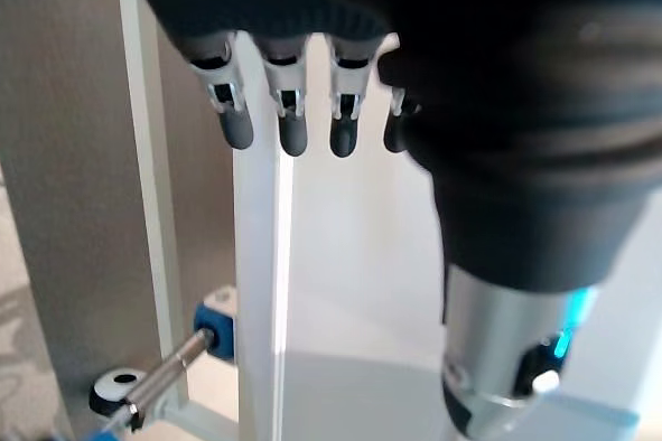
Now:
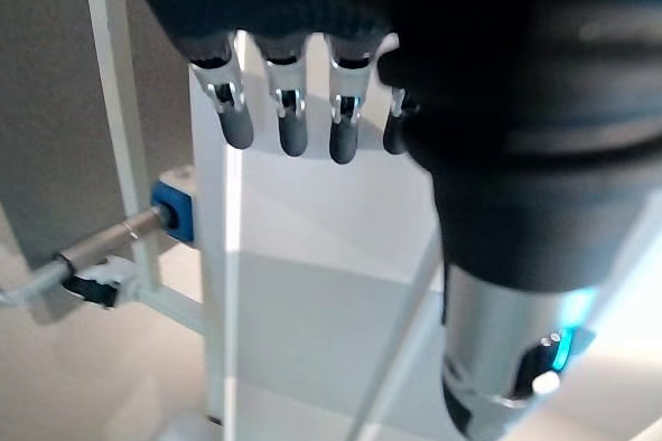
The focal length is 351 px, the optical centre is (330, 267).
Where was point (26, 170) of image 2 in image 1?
[68, 297]
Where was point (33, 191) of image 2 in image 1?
[72, 315]
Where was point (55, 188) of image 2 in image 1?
[92, 310]
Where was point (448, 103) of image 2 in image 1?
on the gripper
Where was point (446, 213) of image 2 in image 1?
on the gripper
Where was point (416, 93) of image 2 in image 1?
on the gripper
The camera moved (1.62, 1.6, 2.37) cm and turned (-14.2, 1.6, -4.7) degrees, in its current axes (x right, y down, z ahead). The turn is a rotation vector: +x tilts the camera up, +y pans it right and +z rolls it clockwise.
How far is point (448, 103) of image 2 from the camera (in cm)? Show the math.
In image 1: it moves with the camera, so can't triangulate
Estimated depth ≈ 5.2 cm
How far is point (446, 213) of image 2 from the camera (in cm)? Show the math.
In image 1: it moves with the camera, so can't triangulate
Estimated depth ≈ 6.2 cm
